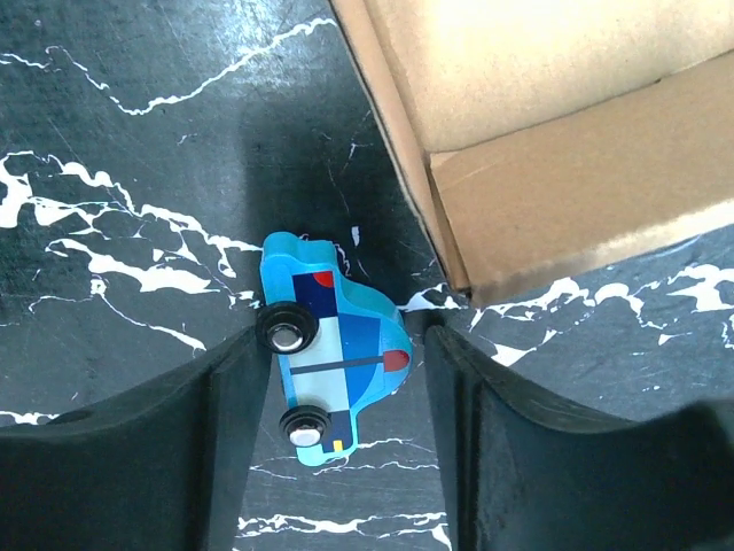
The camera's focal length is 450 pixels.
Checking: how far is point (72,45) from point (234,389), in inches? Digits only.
3.7

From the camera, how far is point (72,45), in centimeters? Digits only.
11.1

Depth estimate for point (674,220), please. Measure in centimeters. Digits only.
6.4

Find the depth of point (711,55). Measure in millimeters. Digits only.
107

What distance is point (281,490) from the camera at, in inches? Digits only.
7.8

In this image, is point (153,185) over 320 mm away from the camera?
no

